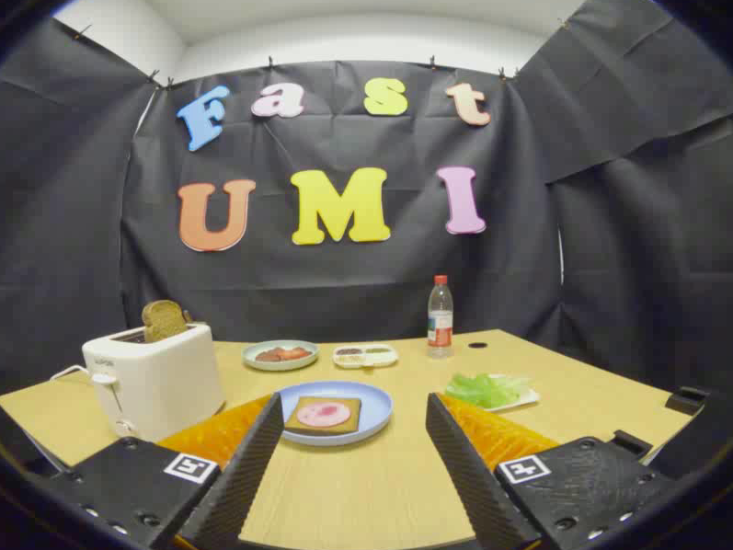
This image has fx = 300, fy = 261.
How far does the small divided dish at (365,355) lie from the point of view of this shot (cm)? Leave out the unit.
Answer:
71.2
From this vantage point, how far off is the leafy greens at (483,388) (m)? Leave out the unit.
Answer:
0.437
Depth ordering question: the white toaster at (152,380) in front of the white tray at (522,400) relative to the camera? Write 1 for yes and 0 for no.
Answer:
1
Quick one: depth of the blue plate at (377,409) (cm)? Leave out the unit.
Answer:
40.9
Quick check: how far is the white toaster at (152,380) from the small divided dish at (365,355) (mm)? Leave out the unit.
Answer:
533
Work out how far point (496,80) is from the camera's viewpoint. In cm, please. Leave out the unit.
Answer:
103.6
